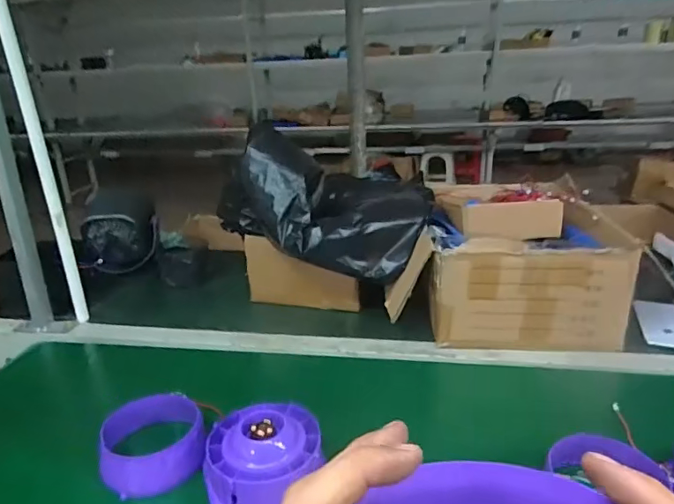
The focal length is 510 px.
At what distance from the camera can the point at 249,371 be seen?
100.4 centimetres

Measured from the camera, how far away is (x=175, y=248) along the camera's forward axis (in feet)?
3.665

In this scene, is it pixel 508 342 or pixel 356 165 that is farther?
pixel 356 165

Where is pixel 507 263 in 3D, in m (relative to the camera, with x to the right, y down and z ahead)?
(0.249, 0.016, 0.738)

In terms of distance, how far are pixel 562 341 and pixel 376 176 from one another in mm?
545

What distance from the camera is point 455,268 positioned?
29.97 inches

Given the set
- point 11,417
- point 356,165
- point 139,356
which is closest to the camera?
point 11,417

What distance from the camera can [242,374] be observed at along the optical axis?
1.007m

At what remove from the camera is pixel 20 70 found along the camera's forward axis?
2.565 ft

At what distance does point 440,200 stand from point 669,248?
0.443 metres

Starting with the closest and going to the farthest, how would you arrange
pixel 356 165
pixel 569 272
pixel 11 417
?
pixel 569 272
pixel 11 417
pixel 356 165

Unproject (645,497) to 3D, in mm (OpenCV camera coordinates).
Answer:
(97, 77, 159)

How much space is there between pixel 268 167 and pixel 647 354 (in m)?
0.659

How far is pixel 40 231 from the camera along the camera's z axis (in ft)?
2.908

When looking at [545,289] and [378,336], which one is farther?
[378,336]

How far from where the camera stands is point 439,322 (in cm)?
79.5

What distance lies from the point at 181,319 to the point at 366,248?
47.3 cm

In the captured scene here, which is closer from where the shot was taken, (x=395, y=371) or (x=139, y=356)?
(x=395, y=371)

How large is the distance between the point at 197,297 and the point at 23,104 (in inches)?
18.95

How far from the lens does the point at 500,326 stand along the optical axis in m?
0.781

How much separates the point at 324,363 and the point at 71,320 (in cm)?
47.7

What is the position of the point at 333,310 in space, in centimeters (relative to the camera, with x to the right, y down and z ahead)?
(-0.8, 11.2, 96.5)

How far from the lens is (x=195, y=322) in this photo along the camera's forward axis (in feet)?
3.482
